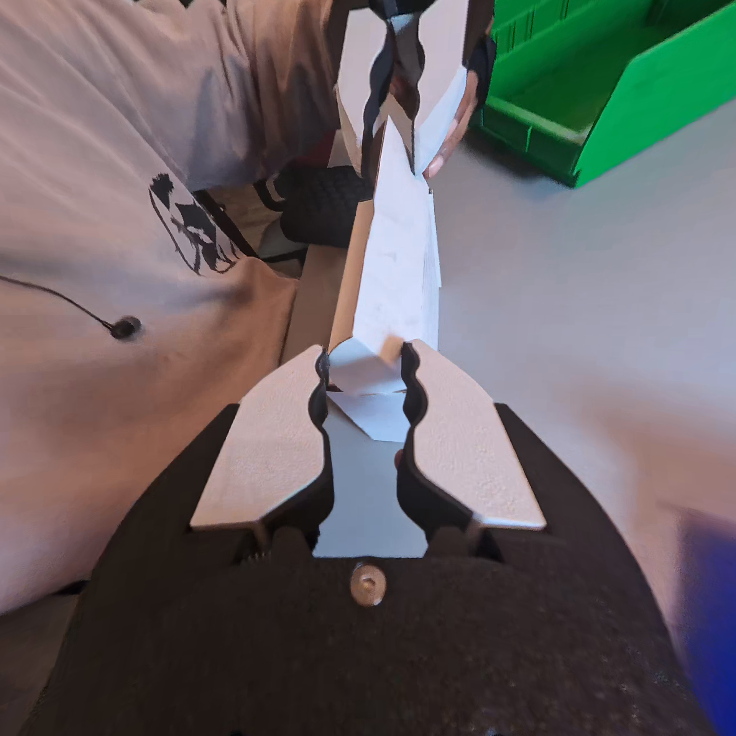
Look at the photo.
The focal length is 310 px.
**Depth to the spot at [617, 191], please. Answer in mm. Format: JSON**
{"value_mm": 296}

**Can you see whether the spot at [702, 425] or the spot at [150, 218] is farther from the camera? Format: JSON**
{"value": "spot at [150, 218]"}

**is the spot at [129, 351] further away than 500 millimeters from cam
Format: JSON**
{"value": false}

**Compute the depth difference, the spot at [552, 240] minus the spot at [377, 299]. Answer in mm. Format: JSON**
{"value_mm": 156}

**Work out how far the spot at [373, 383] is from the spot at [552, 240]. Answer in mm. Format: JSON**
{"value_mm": 257}

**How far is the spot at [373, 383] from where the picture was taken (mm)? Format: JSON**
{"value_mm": 148}

